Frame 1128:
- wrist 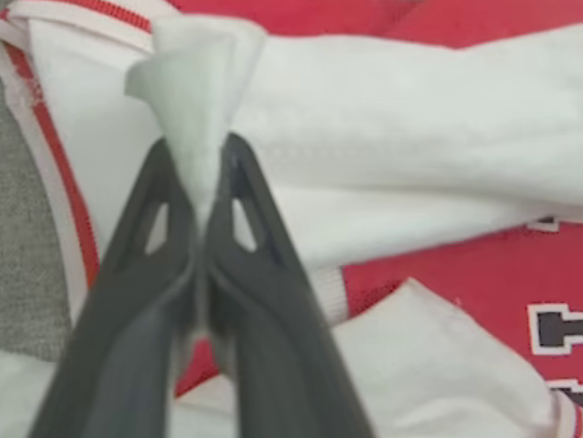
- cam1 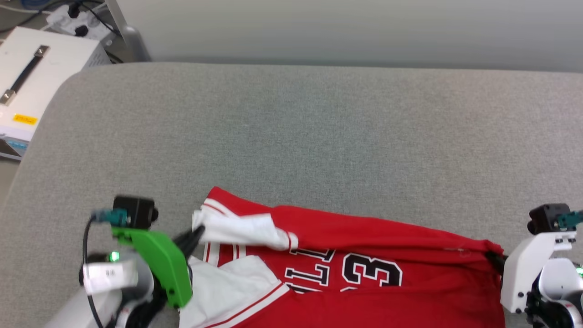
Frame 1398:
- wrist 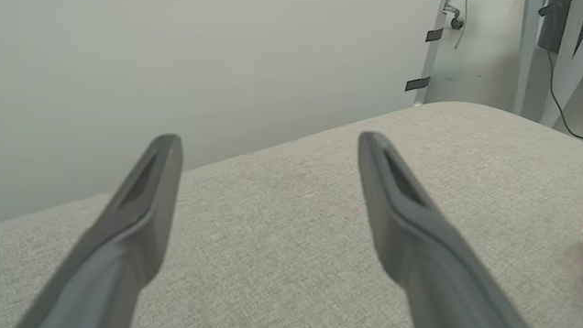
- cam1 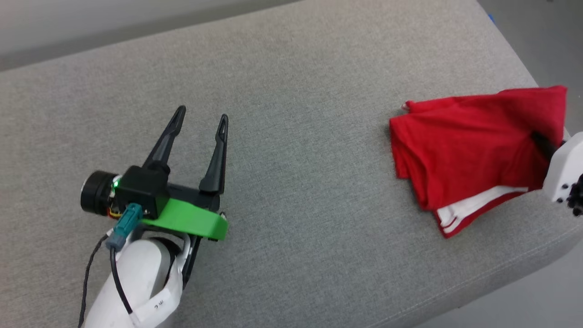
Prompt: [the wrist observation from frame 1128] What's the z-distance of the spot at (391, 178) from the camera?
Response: ~0.149 metres

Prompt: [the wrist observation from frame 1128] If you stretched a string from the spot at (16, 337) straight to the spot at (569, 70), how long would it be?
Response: ~0.130 metres

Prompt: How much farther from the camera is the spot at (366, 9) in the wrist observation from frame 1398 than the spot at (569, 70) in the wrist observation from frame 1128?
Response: 0.515 metres

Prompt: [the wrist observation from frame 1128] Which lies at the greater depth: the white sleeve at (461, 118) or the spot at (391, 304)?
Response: the spot at (391, 304)

